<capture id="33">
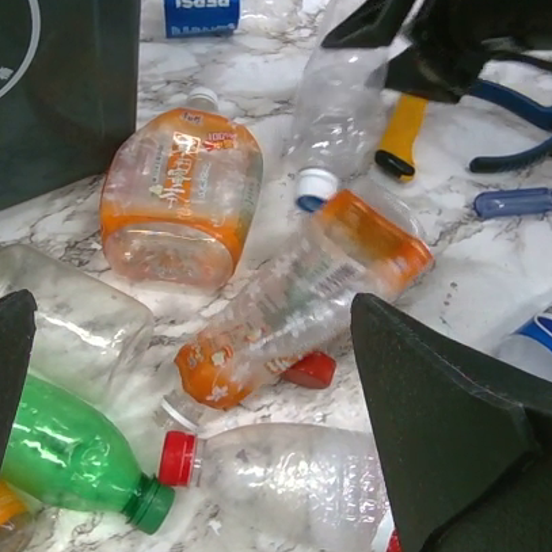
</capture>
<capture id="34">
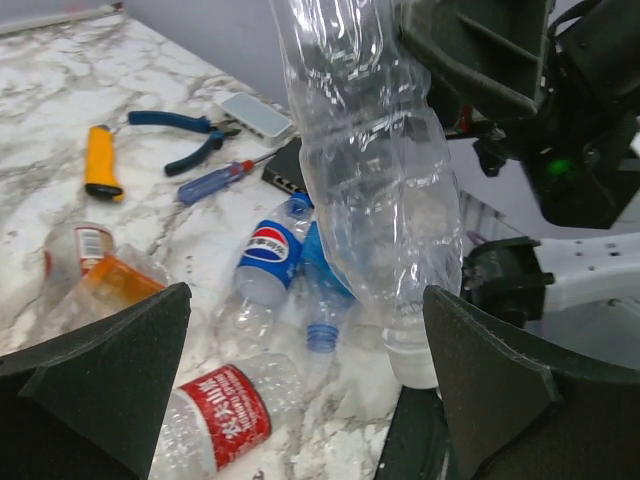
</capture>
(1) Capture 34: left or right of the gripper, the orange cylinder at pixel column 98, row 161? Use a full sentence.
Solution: The lateral correction needed for the orange cylinder at pixel column 98, row 161 is to the left.
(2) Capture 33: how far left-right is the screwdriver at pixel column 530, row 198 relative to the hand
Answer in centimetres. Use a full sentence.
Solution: The sideways correction needed to align the end effector with the screwdriver at pixel column 530, row 198 is 28.9cm to the right.
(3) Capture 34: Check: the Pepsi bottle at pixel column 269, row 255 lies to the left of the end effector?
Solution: Yes.
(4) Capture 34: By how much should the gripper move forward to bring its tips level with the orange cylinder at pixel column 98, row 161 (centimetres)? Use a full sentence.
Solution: The gripper's remaining advance to be level with the orange cylinder at pixel column 98, row 161 is 28.1cm.
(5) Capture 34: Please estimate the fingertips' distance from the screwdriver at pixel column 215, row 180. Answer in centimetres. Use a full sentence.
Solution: From the fingertips, the distance to the screwdriver at pixel column 215, row 180 comes to 39.0cm.
